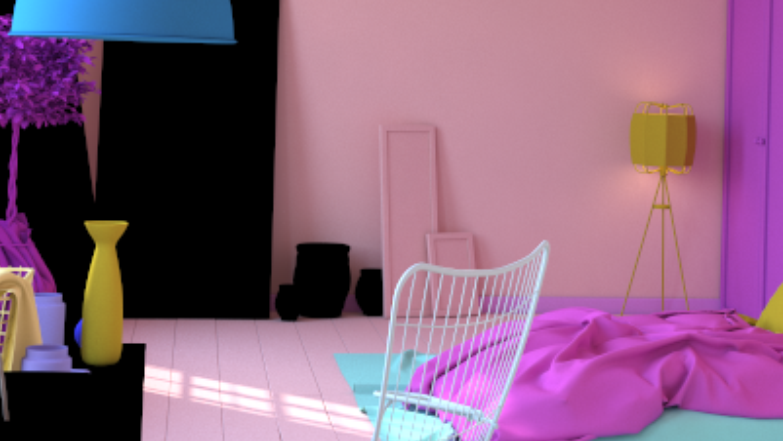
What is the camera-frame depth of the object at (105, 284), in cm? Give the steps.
Edge pixels: (104, 220), (98, 366)
Physical size across the line of sight ≈ 40.1 cm
Apparent size = √((104 − 98)² + (366 − 220)²) = 146 px
Focal length ≈ 1730 px
Depth = focal length × physical size / apparent size = 1730 × 40.1 / 146 = 475.2 cm
